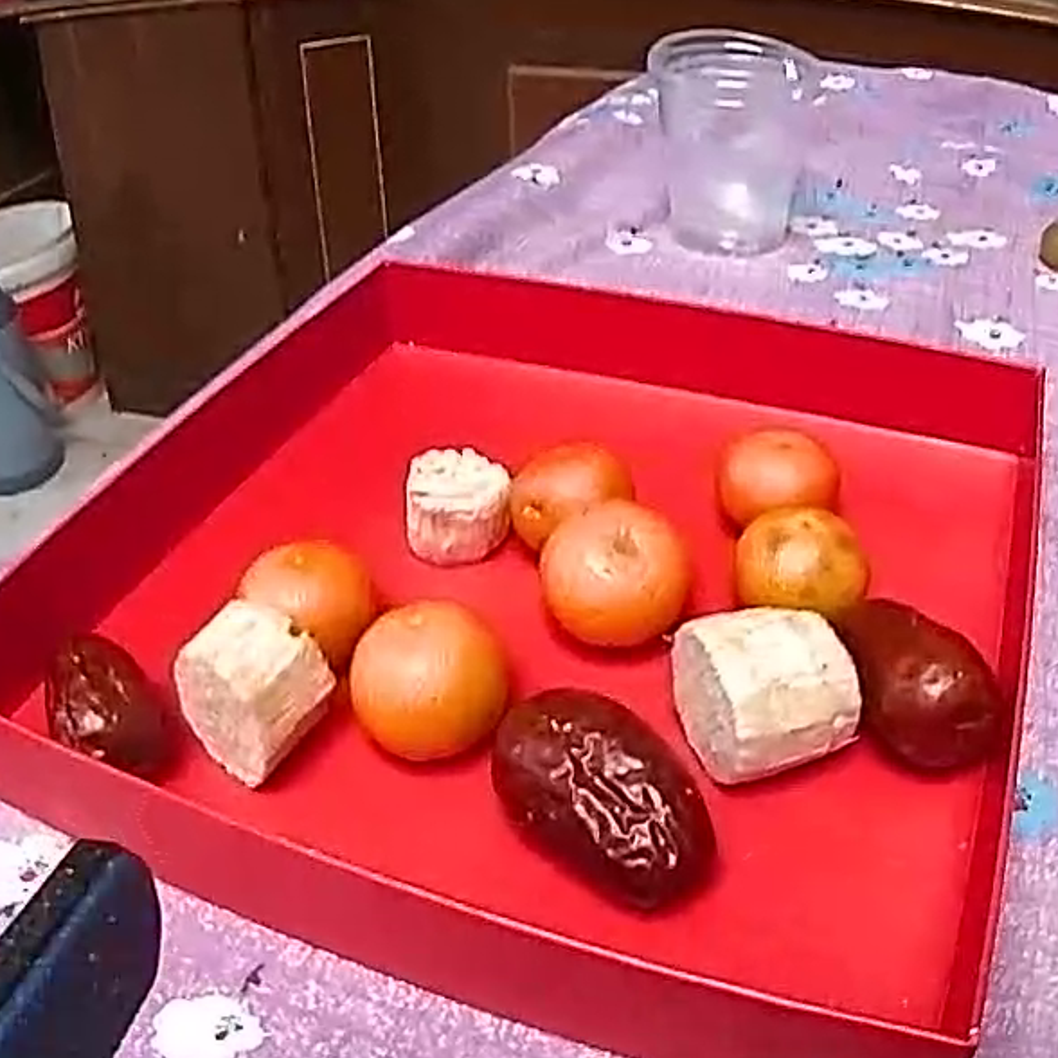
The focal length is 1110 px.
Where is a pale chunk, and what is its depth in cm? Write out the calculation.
Position in the image: (767, 690)
Edge pixels: (679, 713), (849, 660)
Size in pixels = √((849 − 679)² + (713 − 660)²) = 178 px
True size ≈ 3.9 cm
Depth = focal length × true size ÷ size in pixels = 1110 × 3.9 ÷ 178 = 24.3 cm
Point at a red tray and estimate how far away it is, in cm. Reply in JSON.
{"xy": [826, 974], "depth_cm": 20.0}
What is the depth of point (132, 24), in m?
1.374
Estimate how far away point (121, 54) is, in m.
1.410
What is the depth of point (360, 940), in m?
0.194
